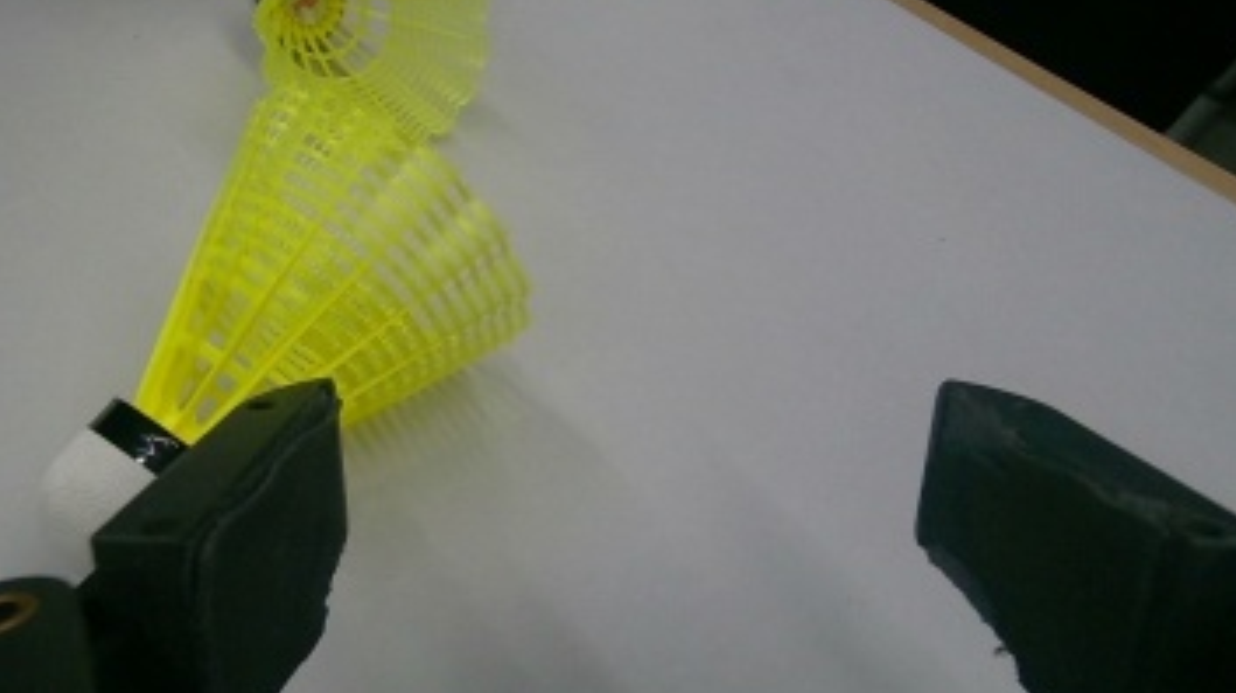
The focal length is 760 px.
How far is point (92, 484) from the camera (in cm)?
10.7
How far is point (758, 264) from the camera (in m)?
0.220
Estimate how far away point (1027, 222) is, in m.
0.272
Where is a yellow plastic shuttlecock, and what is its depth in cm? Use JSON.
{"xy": [369, 19], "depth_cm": 22.1}
